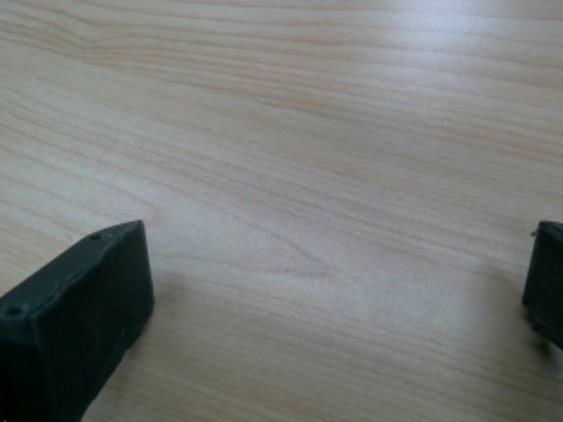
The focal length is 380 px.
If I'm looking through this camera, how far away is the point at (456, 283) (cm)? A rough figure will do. The depth is 10 cm.
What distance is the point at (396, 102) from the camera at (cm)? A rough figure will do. 12 cm, roughly.
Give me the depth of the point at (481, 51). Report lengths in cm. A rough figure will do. Around 13 cm.
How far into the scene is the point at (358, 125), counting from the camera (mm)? The point at (358, 125) sits about 122 mm away.
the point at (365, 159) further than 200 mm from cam no
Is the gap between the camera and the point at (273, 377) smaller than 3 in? no
